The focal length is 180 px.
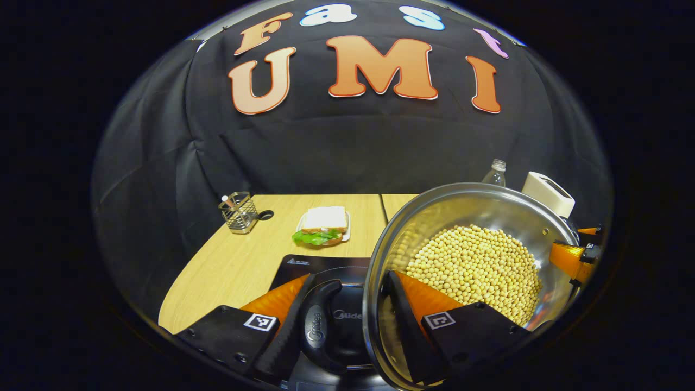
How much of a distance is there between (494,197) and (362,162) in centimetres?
45.3

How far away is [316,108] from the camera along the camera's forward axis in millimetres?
485

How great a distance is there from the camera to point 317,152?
57.6 centimetres

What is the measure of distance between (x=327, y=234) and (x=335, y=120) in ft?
1.289

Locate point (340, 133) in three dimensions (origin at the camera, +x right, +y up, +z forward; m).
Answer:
(-0.023, 0.235, 0.526)

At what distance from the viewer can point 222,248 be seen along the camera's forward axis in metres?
0.344

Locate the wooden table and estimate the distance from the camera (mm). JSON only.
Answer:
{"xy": [239, 266], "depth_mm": 300}

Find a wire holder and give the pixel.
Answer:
[239,213]

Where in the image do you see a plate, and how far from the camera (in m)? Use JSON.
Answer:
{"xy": [347, 234], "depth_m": 0.409}

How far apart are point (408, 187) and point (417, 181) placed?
0.137ft

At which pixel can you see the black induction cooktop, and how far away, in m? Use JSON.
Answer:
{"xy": [303, 265], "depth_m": 0.280}

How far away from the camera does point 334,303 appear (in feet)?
0.665

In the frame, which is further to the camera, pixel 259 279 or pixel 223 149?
pixel 223 149

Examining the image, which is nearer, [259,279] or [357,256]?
[259,279]

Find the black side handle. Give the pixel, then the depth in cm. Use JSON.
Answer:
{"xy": [321, 326], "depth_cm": 7.0}

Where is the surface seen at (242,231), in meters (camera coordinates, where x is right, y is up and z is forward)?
(-0.284, -0.105, 0.398)

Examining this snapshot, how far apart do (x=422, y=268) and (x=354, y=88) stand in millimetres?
540

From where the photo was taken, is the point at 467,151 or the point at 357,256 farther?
the point at 467,151

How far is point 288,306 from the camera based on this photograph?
81 millimetres

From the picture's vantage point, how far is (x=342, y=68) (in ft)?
1.280

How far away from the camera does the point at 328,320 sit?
79mm

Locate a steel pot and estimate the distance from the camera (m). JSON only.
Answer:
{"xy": [478, 203], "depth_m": 0.175}

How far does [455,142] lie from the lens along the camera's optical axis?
47.6 centimetres
